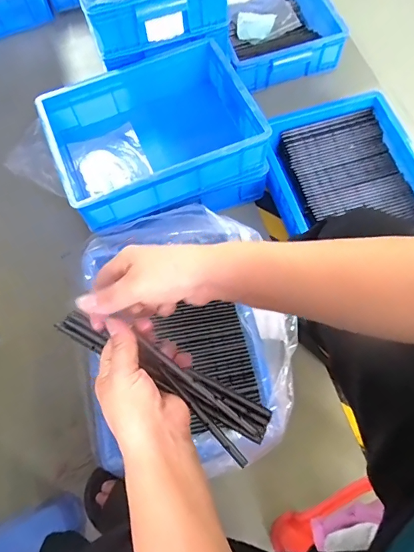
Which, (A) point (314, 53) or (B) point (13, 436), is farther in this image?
(A) point (314, 53)

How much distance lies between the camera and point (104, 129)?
3.124 ft

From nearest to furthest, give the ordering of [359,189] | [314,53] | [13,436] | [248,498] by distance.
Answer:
[248,498] < [13,436] < [359,189] < [314,53]

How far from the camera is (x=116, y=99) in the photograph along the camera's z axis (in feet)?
3.075

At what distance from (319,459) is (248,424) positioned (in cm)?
50.4

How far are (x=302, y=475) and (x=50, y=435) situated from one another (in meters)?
0.516

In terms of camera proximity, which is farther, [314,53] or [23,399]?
[314,53]

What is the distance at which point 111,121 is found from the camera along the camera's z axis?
3.156ft

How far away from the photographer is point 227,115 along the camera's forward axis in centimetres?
98.4

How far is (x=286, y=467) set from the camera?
2.594 ft

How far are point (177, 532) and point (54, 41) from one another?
139.9cm

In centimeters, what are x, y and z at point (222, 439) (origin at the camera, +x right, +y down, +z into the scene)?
(1.3, 14.2, 35.9)

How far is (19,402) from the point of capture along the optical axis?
0.872m

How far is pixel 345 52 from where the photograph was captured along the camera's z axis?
120.2cm

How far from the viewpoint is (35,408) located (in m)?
0.873

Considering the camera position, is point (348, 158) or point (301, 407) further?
point (348, 158)

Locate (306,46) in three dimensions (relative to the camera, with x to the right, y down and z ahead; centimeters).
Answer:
(26.3, -60.5, 108.7)

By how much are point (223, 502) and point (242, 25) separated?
4.075 feet

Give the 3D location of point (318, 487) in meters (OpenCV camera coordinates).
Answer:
(0.210, 0.398, 0.776)

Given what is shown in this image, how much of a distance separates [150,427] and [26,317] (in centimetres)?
70.0

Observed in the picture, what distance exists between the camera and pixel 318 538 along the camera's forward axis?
54.1 centimetres

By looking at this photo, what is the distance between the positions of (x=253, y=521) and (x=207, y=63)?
958 millimetres

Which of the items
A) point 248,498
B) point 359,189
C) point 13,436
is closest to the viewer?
point 248,498
